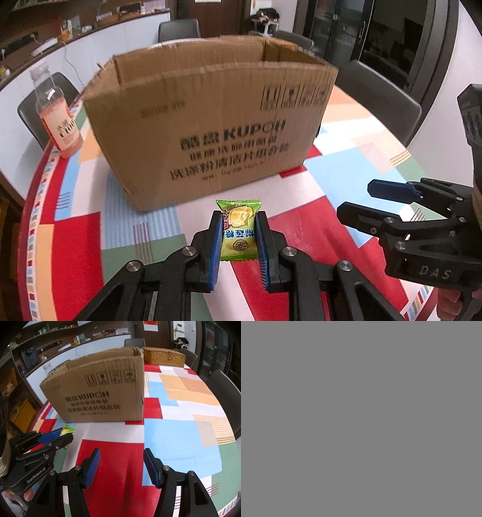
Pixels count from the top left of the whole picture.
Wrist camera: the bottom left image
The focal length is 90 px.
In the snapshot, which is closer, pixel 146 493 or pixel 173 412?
pixel 146 493

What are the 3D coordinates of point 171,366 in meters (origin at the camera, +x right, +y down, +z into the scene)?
(0.305, -0.363, 0.426)

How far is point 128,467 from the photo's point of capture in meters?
0.169

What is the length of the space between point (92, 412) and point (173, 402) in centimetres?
23.6

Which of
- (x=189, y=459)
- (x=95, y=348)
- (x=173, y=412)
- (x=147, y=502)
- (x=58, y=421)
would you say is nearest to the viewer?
(x=147, y=502)

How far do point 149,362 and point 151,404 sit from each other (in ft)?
1.201

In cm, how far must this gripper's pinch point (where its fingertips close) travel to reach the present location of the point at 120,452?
6.4

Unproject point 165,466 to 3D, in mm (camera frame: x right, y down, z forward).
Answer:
(43, 40, 77)

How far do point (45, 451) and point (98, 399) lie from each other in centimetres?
13.1

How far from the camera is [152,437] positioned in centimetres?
19.8

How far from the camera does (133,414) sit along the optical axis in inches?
7.94

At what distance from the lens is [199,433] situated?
180mm

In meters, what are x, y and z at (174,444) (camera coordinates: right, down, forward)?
(0.117, 0.043, 0.179)

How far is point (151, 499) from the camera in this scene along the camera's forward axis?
12.3 cm

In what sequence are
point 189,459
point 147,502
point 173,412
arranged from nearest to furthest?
point 147,502 < point 189,459 < point 173,412

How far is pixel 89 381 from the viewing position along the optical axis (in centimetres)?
13.9

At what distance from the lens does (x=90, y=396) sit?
0.167 metres

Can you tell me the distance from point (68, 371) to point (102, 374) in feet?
0.204

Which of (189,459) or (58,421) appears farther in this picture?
(58,421)

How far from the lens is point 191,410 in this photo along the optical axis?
22.3 centimetres

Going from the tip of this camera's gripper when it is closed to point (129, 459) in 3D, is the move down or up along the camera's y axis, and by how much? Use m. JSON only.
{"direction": "down", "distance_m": 0.033}

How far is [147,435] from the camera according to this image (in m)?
0.203

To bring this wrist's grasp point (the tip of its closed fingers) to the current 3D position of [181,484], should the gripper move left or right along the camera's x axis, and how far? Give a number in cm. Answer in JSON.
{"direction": "right", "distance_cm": 5.6}

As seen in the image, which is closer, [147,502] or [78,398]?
[147,502]

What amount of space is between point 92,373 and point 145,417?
16.2cm

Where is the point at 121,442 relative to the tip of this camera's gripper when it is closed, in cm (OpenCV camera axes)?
(-0.1, 0.2, 7.3)

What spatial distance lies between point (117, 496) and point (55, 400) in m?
0.247
